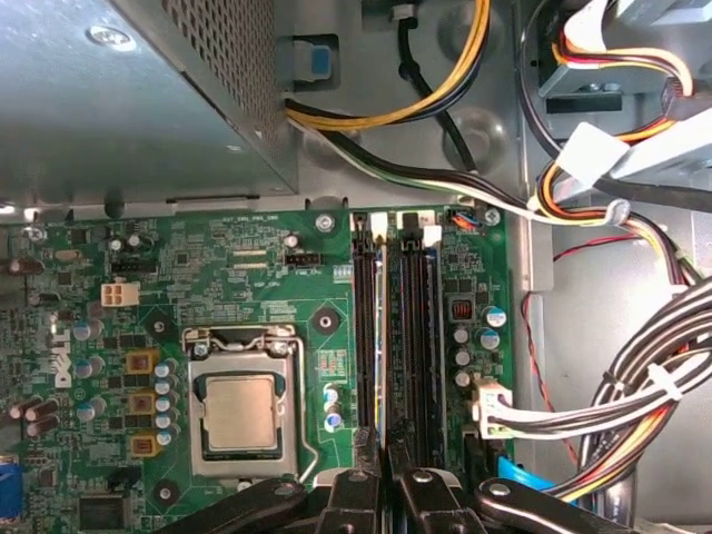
Checking: how far is the point at column 204, row 146 from the motherboard at pixel column 224, row 279?
8.2 centimetres

How far does the camera sit from the processor socket at pixel column 239, row 413?
19.0 centimetres

what depth is the point at column 367, row 326 at
18.3 centimetres

So which is further, the point at column 256, row 40 or the motherboard at pixel column 224, row 279?
the motherboard at pixel column 224, row 279

